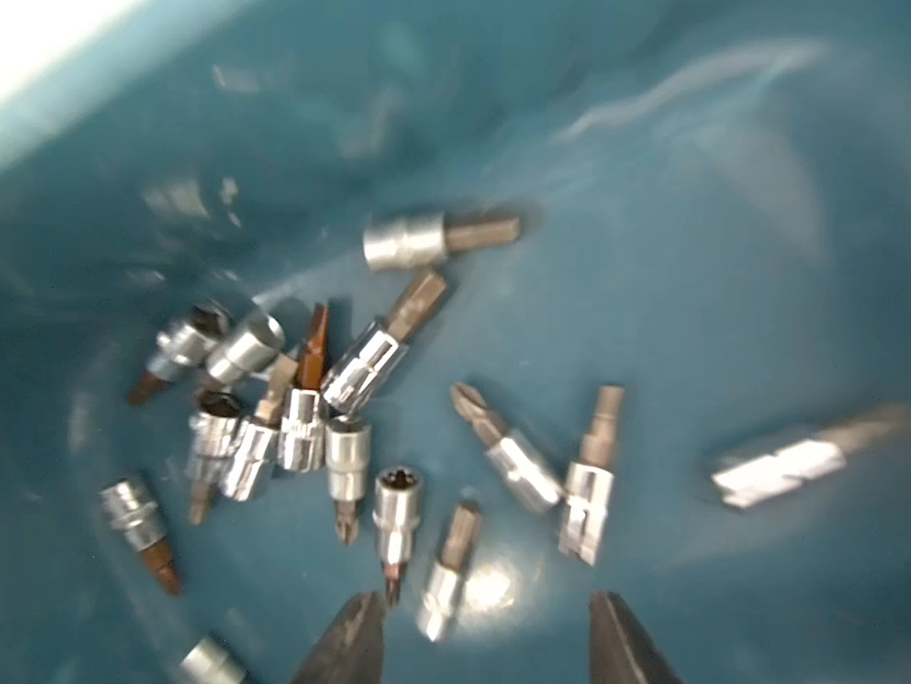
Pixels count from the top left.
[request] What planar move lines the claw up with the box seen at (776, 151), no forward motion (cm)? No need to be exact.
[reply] Relative to where the gripper currently aims, the box seen at (776, 151) lies 6 centimeters right and 8 centimeters up.
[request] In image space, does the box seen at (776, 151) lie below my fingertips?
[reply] No.
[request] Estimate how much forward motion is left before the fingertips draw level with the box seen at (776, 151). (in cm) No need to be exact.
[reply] To be level with the box seen at (776, 151), the gripper must still advance 4 centimeters.
